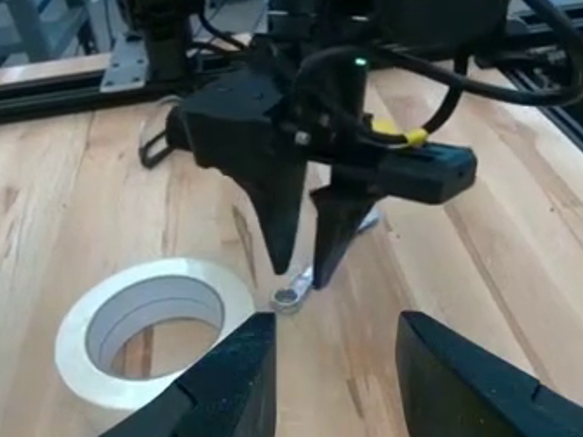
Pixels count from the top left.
The gripper tips — how far from the white tape roll @ [178, 288]? Roughly is fine.
Right now, the white tape roll @ [178, 288] is 27 cm from the gripper tips.
